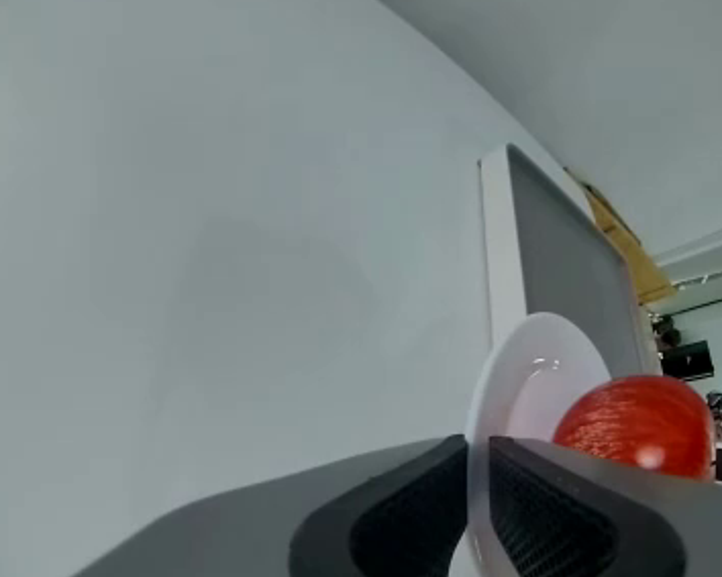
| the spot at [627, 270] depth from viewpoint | 40.6 centimetres |
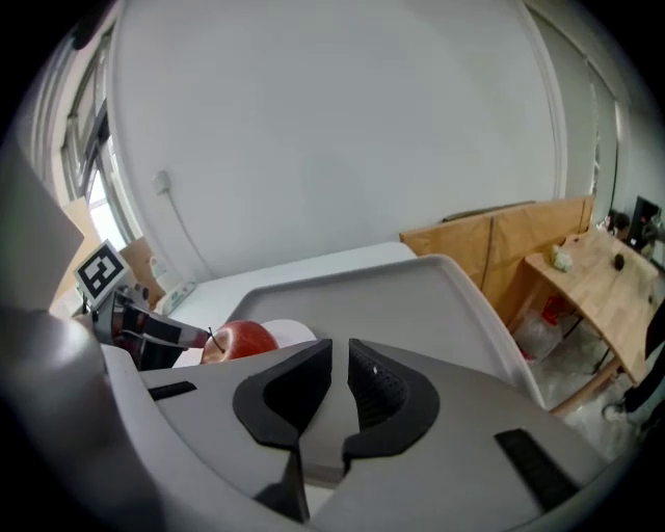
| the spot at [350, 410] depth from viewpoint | 10.6 centimetres |
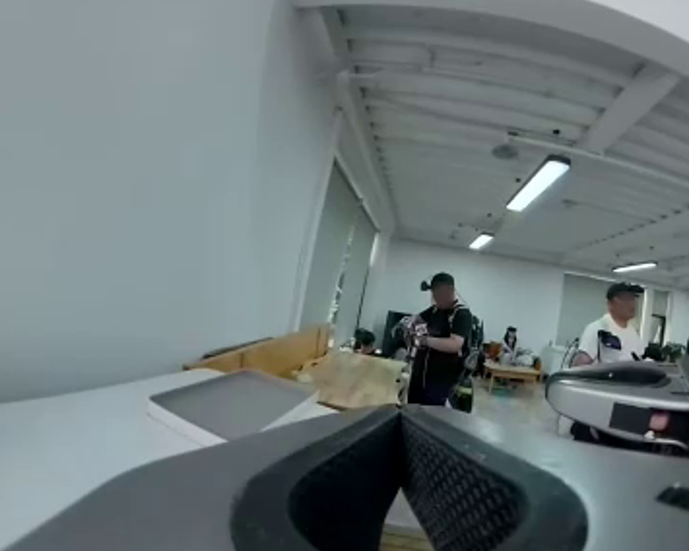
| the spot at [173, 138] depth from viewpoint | 83.6 centimetres |
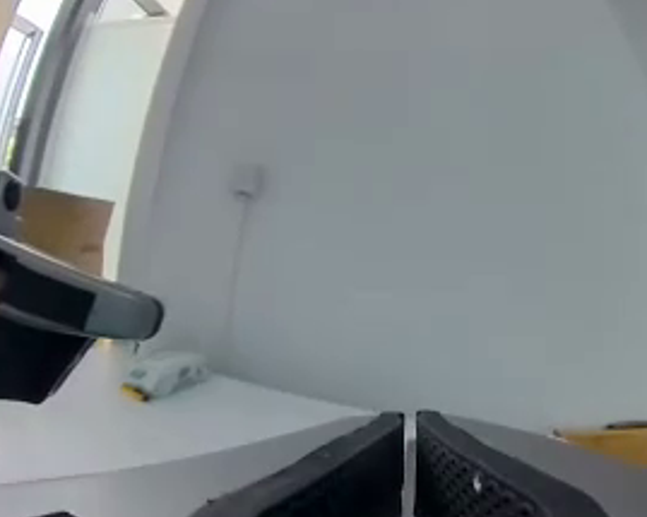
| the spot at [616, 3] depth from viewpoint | 72.6 centimetres |
